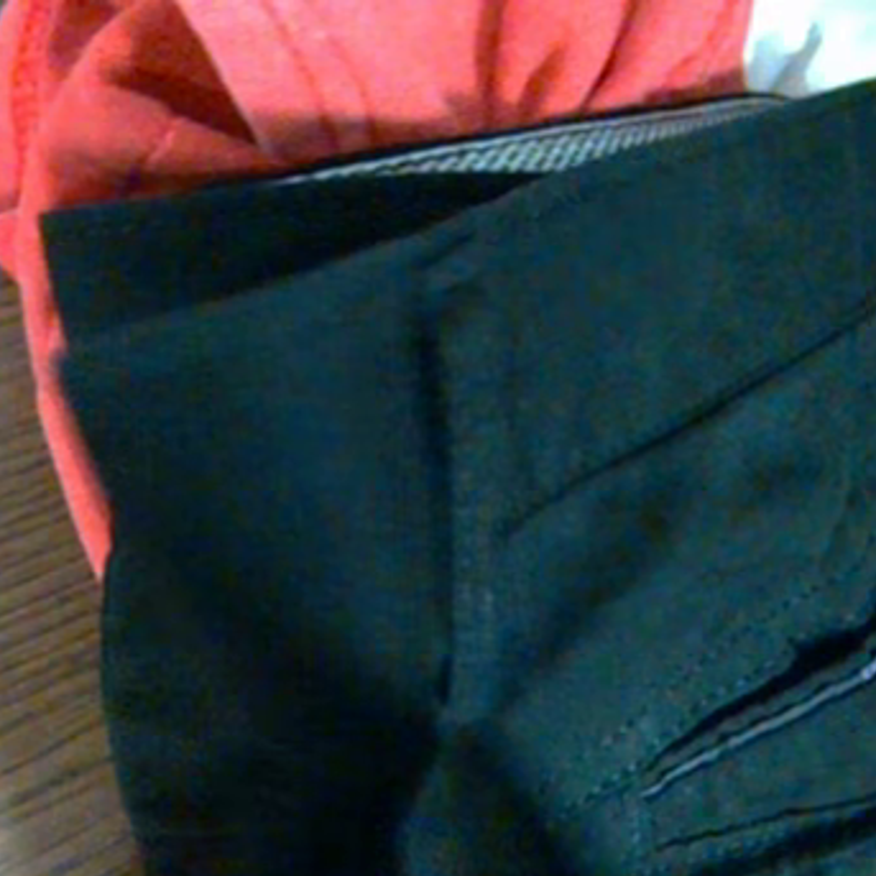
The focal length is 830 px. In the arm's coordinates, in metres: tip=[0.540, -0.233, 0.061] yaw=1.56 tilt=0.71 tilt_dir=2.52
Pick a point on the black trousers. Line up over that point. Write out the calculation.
Black trousers: pixel (611, 634)
Where the gripper would land: (314, 736)
Gap right in the image ≈ 0.049 m
Gap up in the image ≈ 0.012 m
Image right, in the arm's axes = (cos(yaw), sin(yaw)) = (cos(1.56), sin(1.56)) = (0.011, 1.000)
Image up, in the arm's axes = (-sin(yaw), cos(yaw)) = (-1.000, 0.011)
Move = gap right × image right + gap up × image up = 0.049 × (0.011, 1.000) + 0.012 × (-1.000, 0.011) = (-0.011, 0.049) m
New position = tip + move = (0.540, -0.233) + (-0.011, 0.049) = (0.529, -0.184) m
Length of the move = √((-0.011)² + 0.049²) = 0.050 m
Lined up to begin with (within 0.02 m)? 0.050 ≥ 0.02, so no
